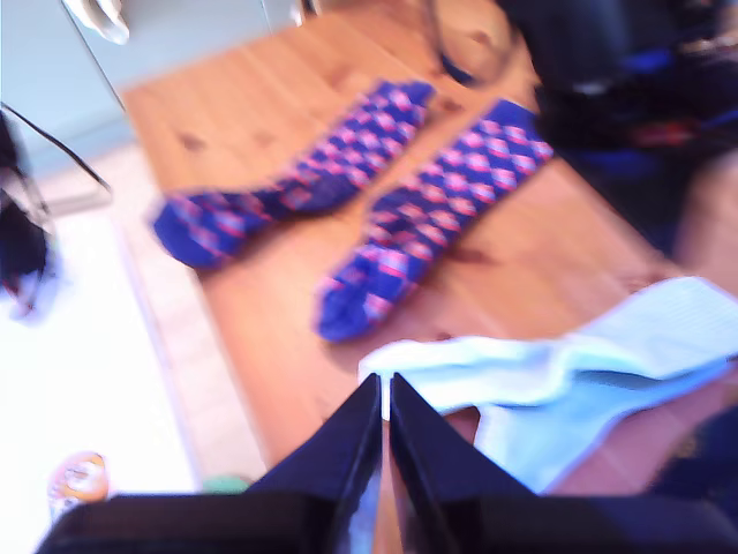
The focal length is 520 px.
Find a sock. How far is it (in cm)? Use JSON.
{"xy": [203, 227], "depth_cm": 43.9}
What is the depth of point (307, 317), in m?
0.399
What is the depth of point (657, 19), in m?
0.170
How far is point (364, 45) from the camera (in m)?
0.692
